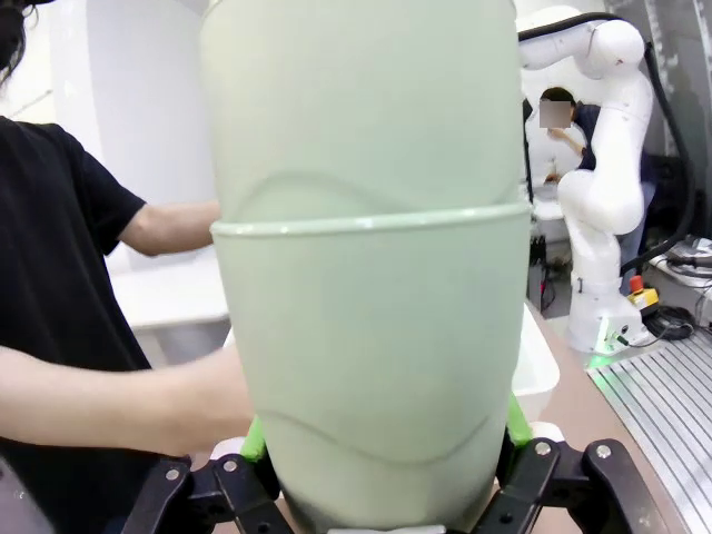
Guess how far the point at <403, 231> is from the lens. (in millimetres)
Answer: Approximately 65 millimetres.
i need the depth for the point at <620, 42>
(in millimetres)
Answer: Approximately 559 millimetres.
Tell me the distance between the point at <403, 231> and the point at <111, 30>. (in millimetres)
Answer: Approximately 2430 millimetres.
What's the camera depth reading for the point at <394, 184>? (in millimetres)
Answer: Approximately 65 millimetres.
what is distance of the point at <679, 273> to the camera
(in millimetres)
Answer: Approximately 874 millimetres.
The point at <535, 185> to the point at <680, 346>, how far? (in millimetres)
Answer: Approximately 2179 millimetres.
